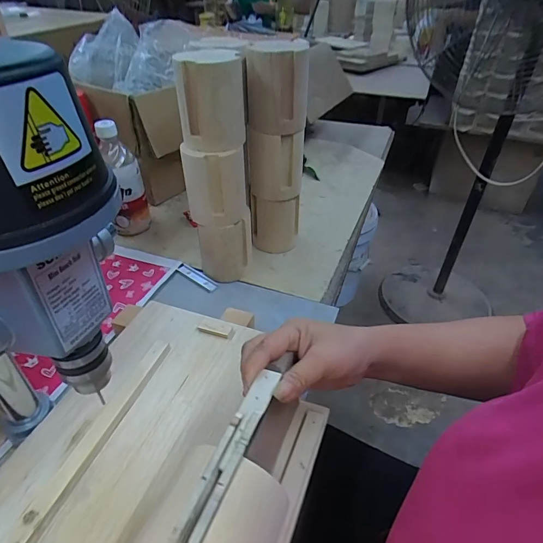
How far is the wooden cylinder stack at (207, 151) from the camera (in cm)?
51.9
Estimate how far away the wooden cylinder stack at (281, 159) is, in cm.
55.8
